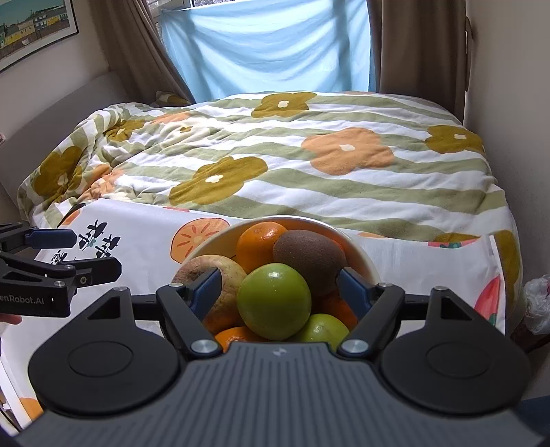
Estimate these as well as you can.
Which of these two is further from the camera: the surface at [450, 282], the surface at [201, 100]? the surface at [201, 100]
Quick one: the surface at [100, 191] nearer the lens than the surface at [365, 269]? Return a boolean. false
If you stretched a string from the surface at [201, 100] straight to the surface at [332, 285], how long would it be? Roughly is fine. roughly 1762 millimeters
